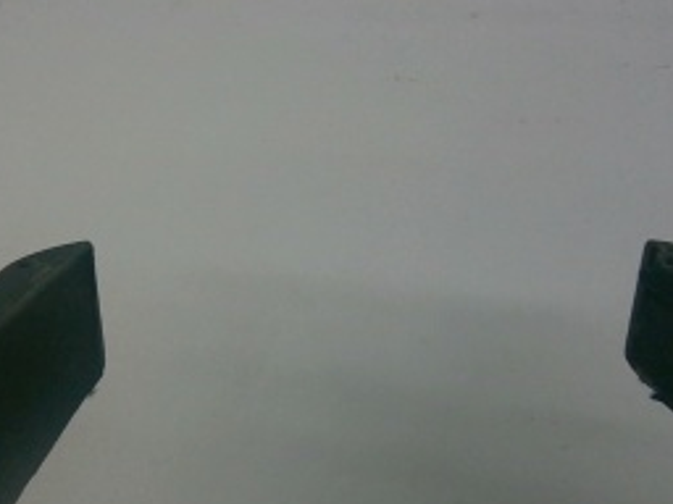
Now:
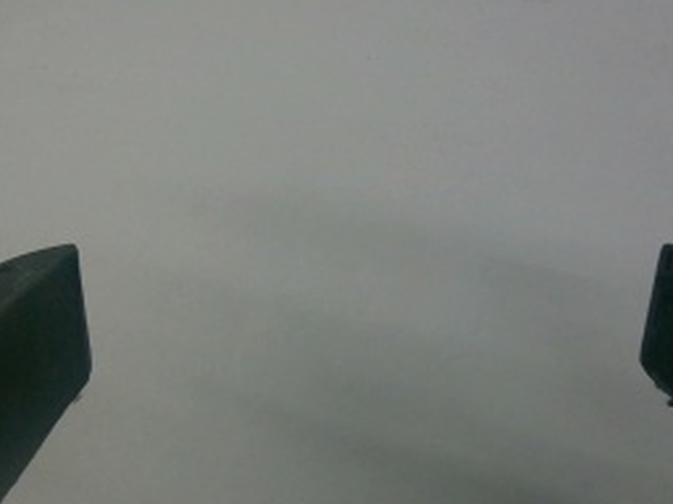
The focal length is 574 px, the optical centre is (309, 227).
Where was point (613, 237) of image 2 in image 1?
[475, 281]
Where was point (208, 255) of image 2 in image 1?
[126, 333]
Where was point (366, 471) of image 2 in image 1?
out of view
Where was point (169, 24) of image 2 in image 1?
[87, 124]
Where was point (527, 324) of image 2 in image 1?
[405, 365]
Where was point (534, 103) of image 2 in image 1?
[407, 171]
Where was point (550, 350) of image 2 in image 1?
[426, 386]
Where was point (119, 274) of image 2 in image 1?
hidden
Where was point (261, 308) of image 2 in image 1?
[175, 376]
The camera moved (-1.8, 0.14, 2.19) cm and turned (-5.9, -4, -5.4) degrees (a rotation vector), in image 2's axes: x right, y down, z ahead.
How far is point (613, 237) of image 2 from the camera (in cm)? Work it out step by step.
Match in image 1: (475, 281)
Lens distortion: small
Without the rotation = (475, 281) rotated by (5.9, 4, 5.4) degrees = (515, 240)
Parallax in x = 515 - 613 = -98 px
Pixels from centre = 515 - 309 = 206 px
Depth = (focal length * move right - pixels from centre * move ahead) / parallax = (574 * (-1.8) - 206 * 2.19) / (-98) = (-1033.2 - 451.14) / (-98) = -1484.34 / (-98) = 15.1 cm
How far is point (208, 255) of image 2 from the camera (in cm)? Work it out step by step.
Match in image 1: (126, 333)
Lens distortion: small
Without the rotation = (126, 333) rotated by (5.9, 4, 5.4) degrees = (165, 256)
Parallax in x = 165 - 208 = -43 px
Pixels from centre = 165 - 309 = -144 px
Depth = (focal length * move right - pixels from centre * move ahead) / parallax = (574 * (-1.8) - (-144) * 2.19) / (-43) = (-1033.2 - (-315.36)) / (-43) = -717.84 / (-43) = 16.7 cm
